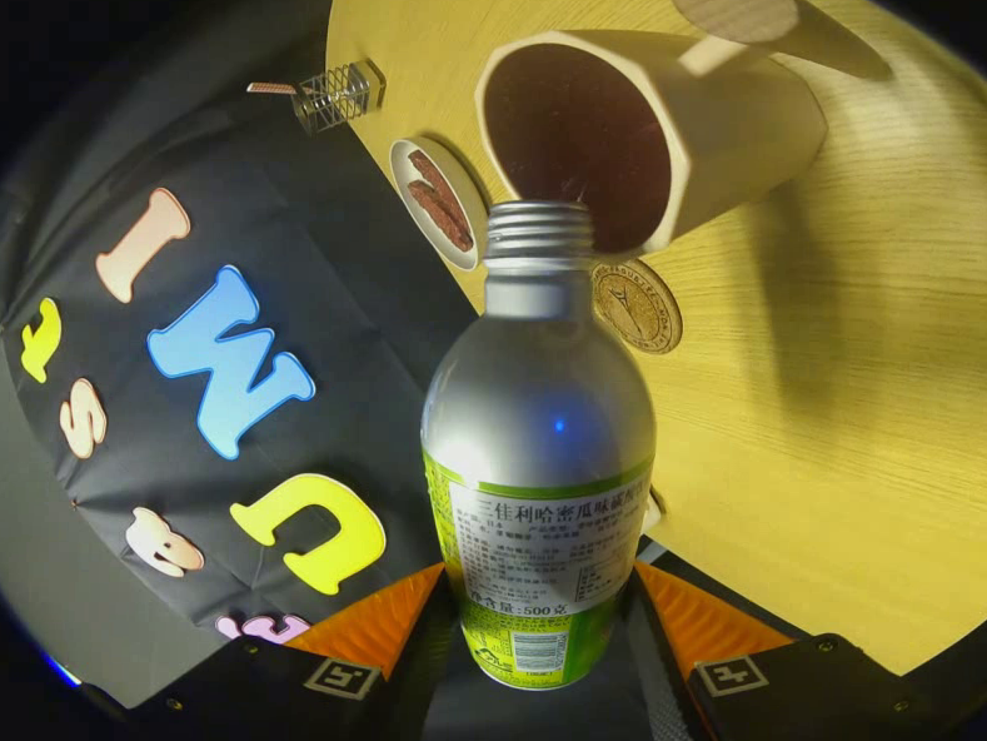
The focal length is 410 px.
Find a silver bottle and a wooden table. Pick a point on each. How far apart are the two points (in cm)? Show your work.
Silver bottle: at (539, 443), depth ≈ 8.6 cm
Wooden table: at (891, 417), depth ≈ 18.8 cm
Gap in the image plane ≈ 21.9 cm
Depth gap = 18.8 − 8.6 = 10.2 cm
Total distance = √(gap in the image plane² + depth gap²) = √(21.9² + 10.2²) = 24.2 cm
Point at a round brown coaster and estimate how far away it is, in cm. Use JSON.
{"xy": [637, 306], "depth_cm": 33.4}
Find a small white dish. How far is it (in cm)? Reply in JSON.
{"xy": [439, 205], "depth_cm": 44.2}
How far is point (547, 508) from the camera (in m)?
0.09
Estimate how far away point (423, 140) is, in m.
0.35
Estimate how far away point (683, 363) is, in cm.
33.8
